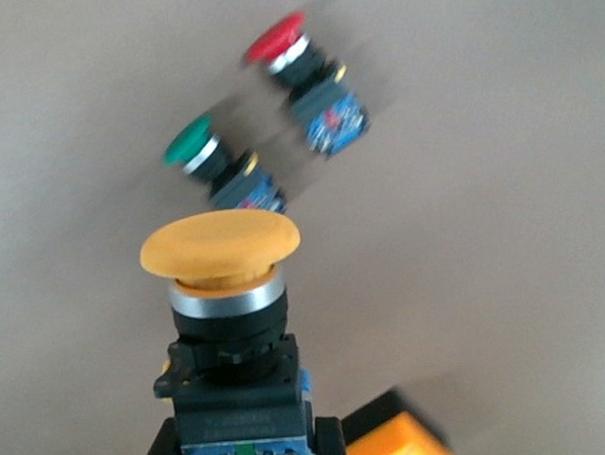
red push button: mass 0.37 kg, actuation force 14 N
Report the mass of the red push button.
The red push button has a mass of 0.37 kg.
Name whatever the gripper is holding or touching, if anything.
the yellow-orange push button
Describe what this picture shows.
Three mushroom-head push buttons, one yellow-orange in the foreground and a green and a red one further back, are seen against a plain greyish-beige surface, with a black and orange object at the bottom edge.
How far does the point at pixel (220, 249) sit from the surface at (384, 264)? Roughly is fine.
28 cm.
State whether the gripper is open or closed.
The gripper appears to be closed around the yellow-orange push button.
